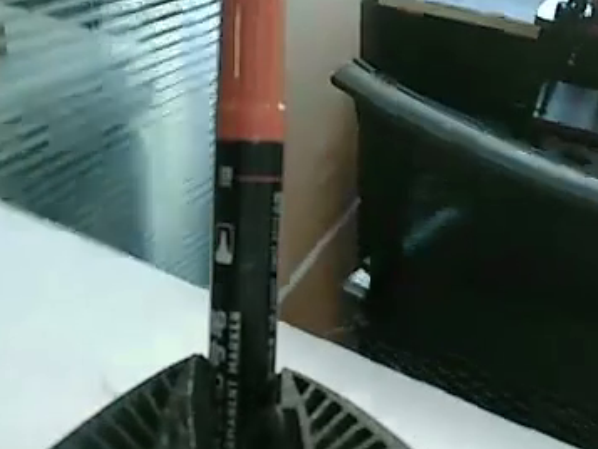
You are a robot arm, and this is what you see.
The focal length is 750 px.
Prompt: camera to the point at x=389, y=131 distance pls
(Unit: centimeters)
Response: 62.7

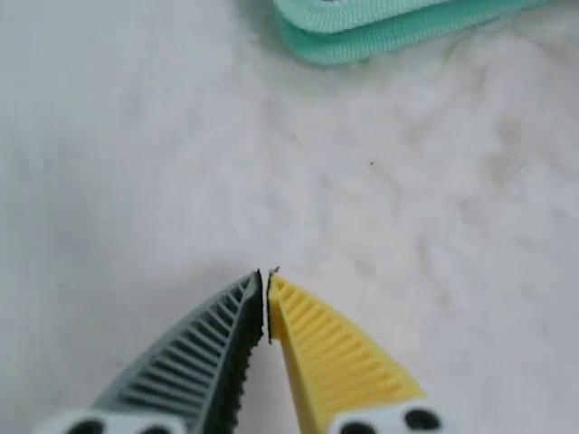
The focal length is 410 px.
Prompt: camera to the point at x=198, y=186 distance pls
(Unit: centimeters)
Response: 16.3

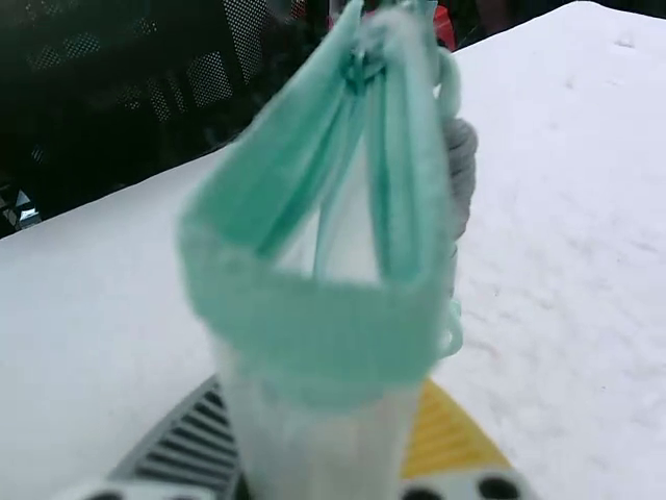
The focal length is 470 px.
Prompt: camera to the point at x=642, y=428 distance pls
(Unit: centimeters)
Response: 22.7

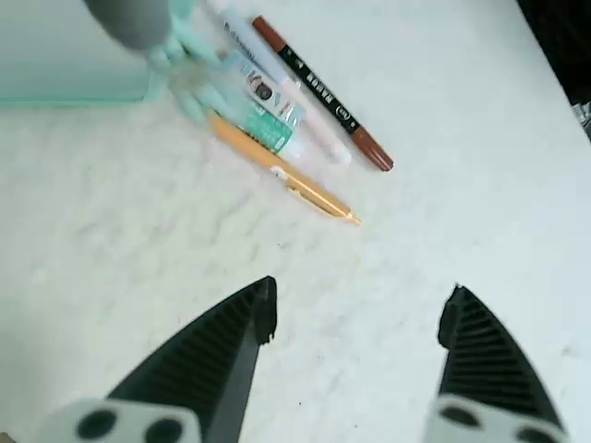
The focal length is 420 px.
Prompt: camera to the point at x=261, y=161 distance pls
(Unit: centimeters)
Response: 28.8

